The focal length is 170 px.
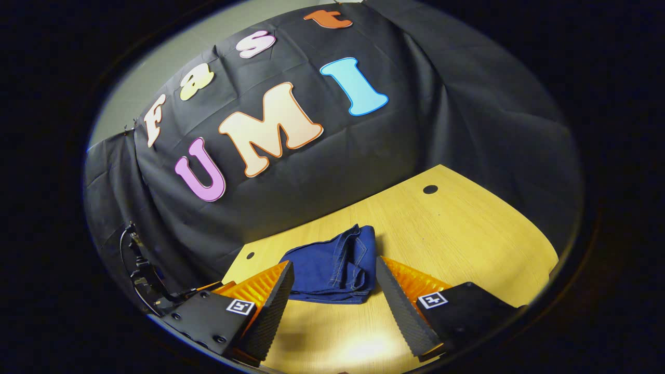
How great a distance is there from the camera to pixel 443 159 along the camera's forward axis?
636 millimetres

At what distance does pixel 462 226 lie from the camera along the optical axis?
0.322 metres

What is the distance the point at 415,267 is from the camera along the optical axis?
0.309 m

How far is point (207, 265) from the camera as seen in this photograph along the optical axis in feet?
2.727

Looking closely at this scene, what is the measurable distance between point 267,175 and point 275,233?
0.343 metres

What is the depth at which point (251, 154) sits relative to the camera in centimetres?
60.2

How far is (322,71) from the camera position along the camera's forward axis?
0.487 m

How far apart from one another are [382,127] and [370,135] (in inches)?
2.54

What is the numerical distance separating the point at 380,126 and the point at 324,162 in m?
0.276

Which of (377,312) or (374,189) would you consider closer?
(377,312)

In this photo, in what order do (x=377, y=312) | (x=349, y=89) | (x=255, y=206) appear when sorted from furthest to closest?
1. (x=255, y=206)
2. (x=349, y=89)
3. (x=377, y=312)

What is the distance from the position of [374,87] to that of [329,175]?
0.460 m

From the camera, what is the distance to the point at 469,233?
290mm

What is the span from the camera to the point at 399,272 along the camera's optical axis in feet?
0.358

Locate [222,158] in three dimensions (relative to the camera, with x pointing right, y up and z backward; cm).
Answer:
(-47.7, 16.1, -59.0)

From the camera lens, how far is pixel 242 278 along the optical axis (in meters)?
0.574

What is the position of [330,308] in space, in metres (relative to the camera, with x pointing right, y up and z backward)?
(-0.006, -0.316, -0.301)

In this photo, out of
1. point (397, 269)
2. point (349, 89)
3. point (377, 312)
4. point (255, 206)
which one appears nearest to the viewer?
point (397, 269)

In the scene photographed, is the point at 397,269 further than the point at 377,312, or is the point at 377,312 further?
the point at 377,312

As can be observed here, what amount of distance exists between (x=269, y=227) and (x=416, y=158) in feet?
2.559

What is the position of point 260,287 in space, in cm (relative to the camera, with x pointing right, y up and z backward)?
(-5.3, -7.9, -9.3)

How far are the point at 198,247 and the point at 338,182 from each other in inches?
40.72

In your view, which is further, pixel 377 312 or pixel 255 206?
pixel 255 206
